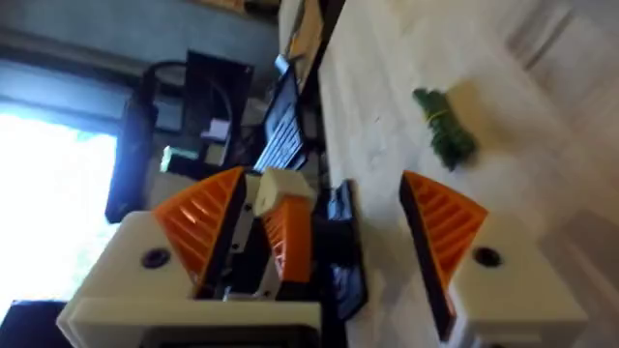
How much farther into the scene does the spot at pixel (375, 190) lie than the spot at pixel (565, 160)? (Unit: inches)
9.8 inches
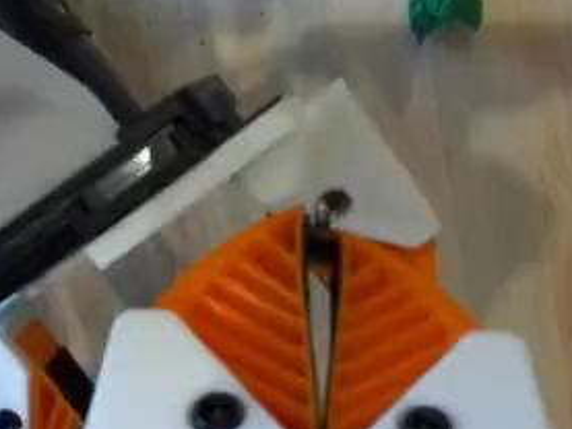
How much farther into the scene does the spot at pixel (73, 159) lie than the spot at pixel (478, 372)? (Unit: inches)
2.2 inches
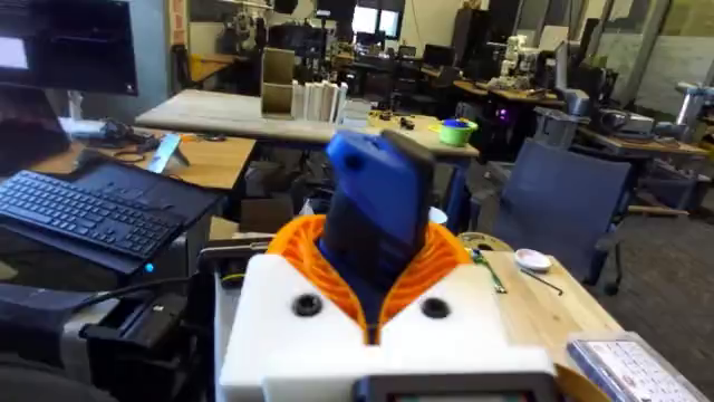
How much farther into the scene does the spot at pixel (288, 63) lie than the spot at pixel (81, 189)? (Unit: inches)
49.2 inches
